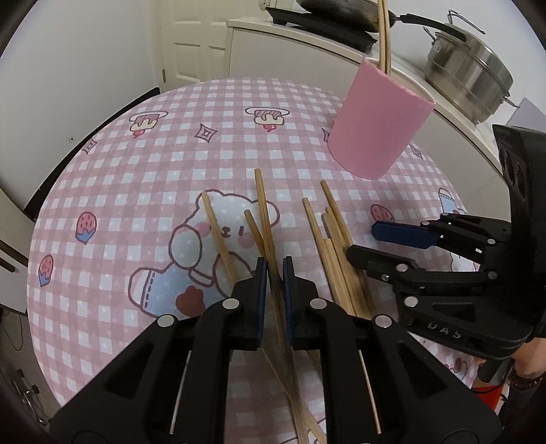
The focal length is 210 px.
(1) Can you tell how far the pink holder cup @ (379, 126) is from the camera? In cm, please.
Solution: 15.5 centimeters
(2) Out of the pink checked tablecloth @ (143, 164) and the white door @ (194, 41), which one is the farther away?
Solution: the white door
(3) Checking: how far is the pink checked tablecloth @ (143, 164) from the pink holder cup @ (379, 126)? In cm, please.
Solution: 21.5 centimeters
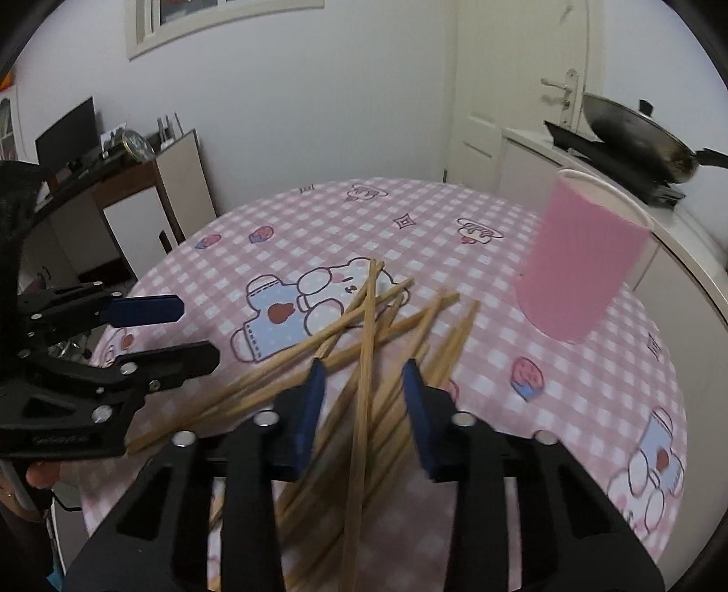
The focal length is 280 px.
(4) Can you tell how far the point at (417, 119) is from the camera? In cm, please.
Solution: 135.9 centimeters
(5) Out of the desk @ (568, 410) and the point at (435, 421), which one is the farther away?
Solution: the desk @ (568, 410)
(6) Checking: how far is the desk @ (568, 410) from the pink cup @ (577, 264)? In cm, please.
Solution: 9.3 centimeters
